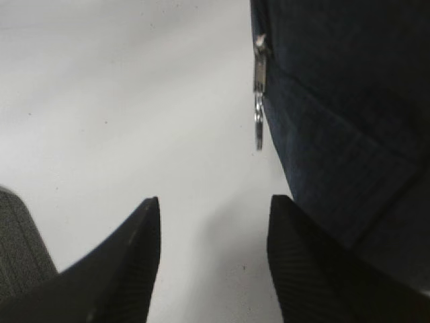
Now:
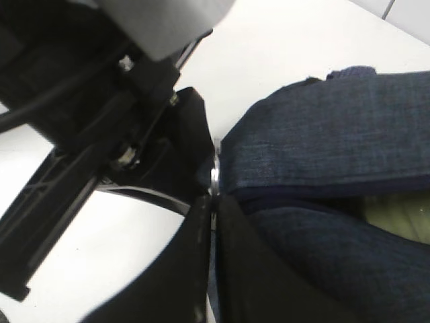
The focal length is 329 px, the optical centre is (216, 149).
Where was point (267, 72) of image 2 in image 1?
out of view
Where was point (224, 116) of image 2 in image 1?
out of view
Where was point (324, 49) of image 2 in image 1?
out of view
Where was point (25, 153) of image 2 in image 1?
[36, 33]
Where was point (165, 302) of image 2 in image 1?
on the gripper
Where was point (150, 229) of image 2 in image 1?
[188, 95]
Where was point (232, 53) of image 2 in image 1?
out of view
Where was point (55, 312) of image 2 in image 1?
[75, 193]
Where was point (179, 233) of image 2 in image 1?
on the gripper
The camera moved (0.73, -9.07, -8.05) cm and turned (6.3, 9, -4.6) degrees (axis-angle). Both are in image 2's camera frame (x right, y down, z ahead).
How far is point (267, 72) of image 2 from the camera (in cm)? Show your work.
Same point in image 1: out of view, so can't triangulate
Depth ≈ 44.8 cm
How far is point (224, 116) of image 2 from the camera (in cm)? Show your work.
Same point in image 1: out of view, so can't triangulate
Depth ≈ 39.9 cm
